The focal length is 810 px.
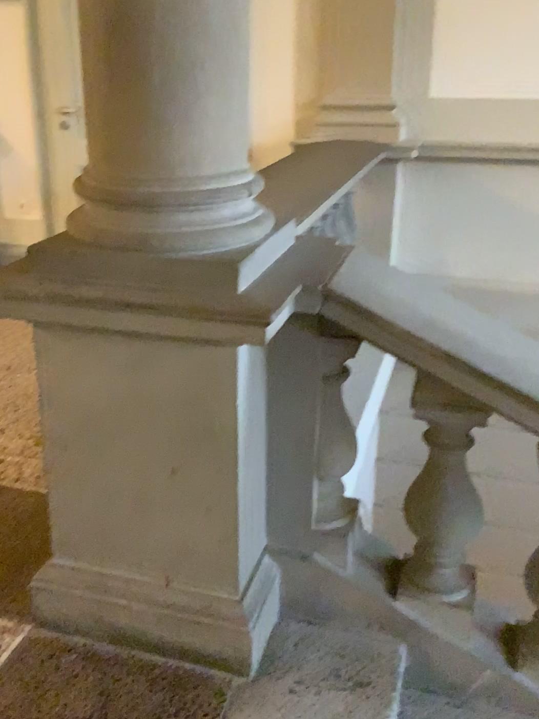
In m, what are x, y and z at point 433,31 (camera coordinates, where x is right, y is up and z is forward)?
(0.82, 1.63, 4.00)

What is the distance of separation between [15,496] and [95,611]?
77 cm

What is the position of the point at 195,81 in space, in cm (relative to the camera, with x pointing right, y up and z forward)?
(-15, 56, 161)

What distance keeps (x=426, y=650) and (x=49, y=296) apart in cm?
125

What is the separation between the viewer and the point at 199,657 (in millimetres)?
1936

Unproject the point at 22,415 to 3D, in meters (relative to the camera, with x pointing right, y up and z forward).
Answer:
(-0.96, -0.22, 3.14)

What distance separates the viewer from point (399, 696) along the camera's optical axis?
198 cm

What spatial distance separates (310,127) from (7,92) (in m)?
1.85

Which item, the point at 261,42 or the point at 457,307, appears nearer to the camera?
the point at 457,307

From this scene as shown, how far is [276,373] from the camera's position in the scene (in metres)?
1.89

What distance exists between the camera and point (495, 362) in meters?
1.75

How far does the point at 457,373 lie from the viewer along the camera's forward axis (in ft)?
5.69

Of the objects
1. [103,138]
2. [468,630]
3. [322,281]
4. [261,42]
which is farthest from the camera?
[261,42]

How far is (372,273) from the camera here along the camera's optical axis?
6.12ft

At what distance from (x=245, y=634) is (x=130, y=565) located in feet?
1.02

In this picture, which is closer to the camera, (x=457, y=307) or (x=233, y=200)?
(x=233, y=200)

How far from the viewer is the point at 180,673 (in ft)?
6.25

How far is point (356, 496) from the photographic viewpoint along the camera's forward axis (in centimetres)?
232

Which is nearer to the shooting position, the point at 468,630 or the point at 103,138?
the point at 103,138

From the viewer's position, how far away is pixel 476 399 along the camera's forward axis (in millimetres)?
1765

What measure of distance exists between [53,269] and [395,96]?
9.53 ft

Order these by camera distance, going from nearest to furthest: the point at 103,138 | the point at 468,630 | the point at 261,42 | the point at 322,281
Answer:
the point at 103,138
the point at 322,281
the point at 468,630
the point at 261,42

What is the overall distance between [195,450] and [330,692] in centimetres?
62
